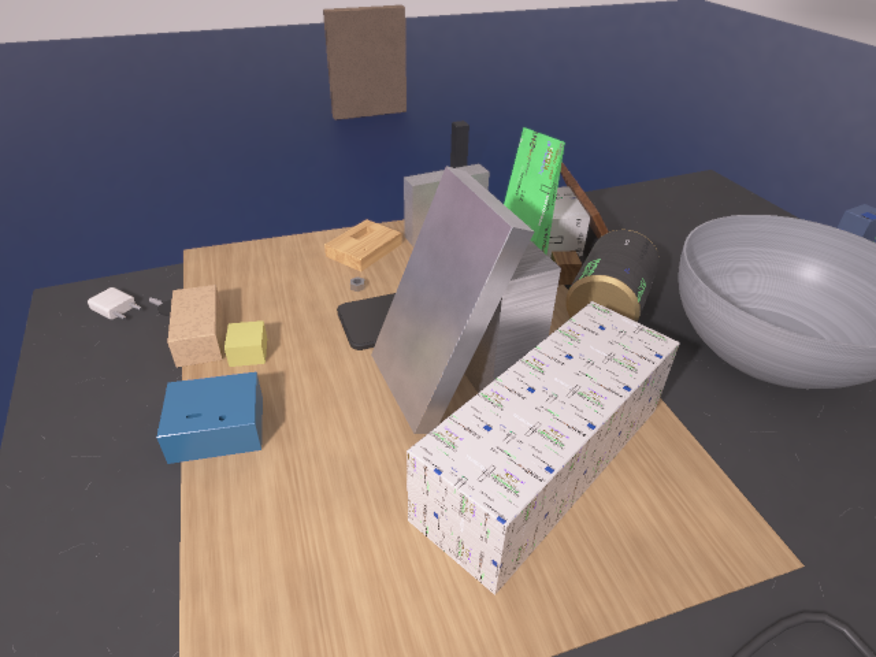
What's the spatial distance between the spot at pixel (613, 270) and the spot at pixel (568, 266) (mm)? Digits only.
97
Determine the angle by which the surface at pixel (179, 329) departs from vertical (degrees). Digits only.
90
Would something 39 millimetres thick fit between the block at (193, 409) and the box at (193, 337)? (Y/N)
Y
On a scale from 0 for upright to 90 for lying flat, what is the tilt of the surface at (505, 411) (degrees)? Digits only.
90
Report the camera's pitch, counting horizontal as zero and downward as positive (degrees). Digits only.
39
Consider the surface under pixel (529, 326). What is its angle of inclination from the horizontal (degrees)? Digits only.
90
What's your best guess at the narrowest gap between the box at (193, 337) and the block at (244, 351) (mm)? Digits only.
7
